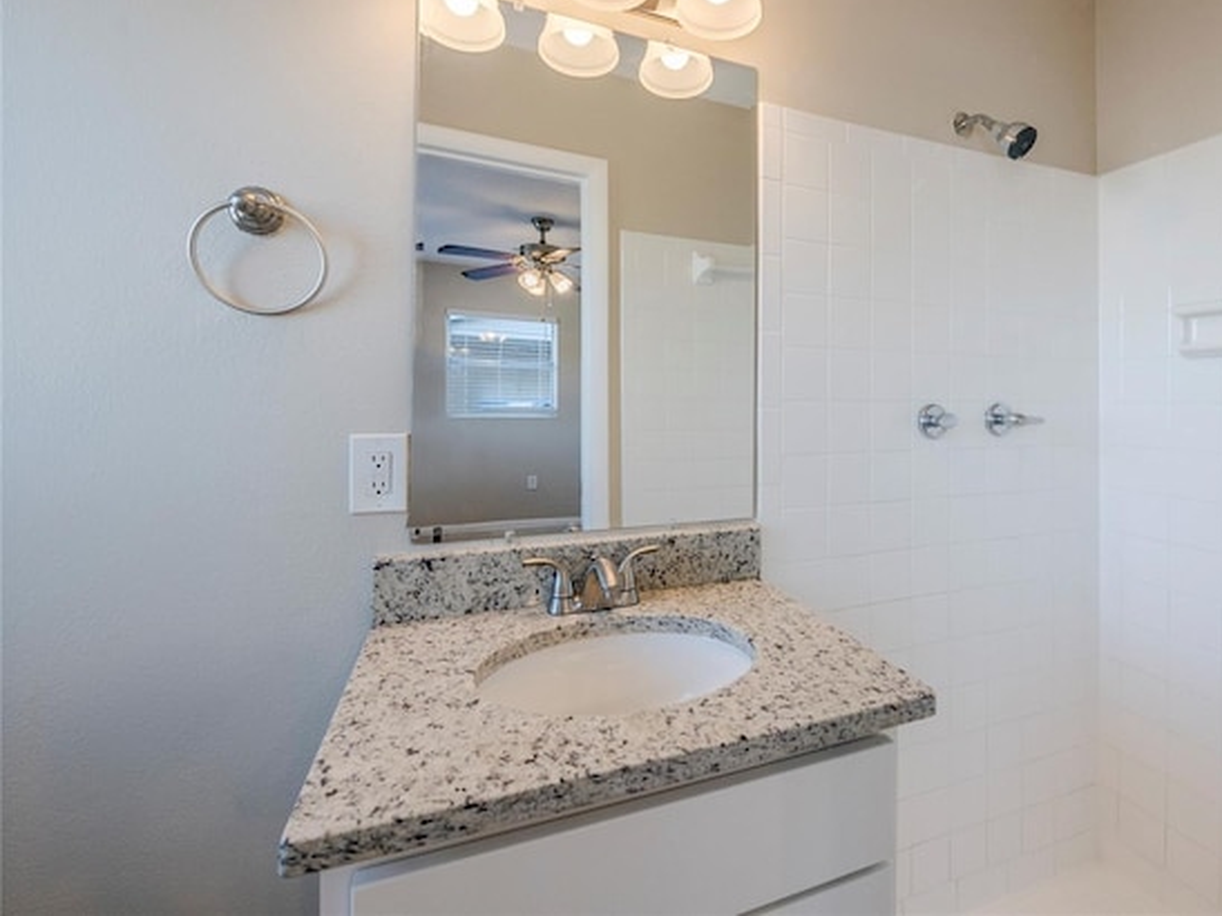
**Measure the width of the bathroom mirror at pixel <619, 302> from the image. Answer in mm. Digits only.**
517

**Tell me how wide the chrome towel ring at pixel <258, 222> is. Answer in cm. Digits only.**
15.2

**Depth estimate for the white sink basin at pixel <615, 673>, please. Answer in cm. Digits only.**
102.5

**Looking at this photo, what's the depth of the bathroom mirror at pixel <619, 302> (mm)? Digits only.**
1181

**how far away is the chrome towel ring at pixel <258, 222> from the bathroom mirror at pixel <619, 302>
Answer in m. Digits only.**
0.492

